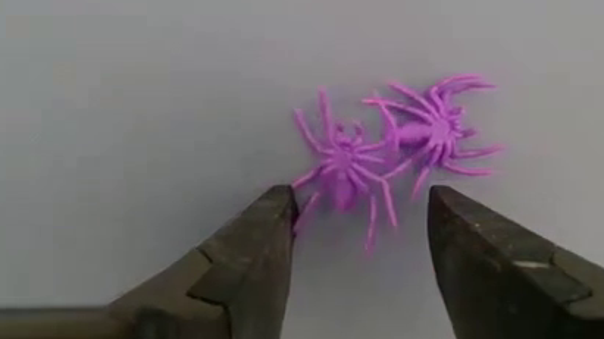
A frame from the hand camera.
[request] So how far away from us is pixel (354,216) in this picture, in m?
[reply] About 0.11m.
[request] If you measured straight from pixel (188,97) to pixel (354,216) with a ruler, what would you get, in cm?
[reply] About 5cm.
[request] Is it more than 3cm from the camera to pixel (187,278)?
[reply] Yes.
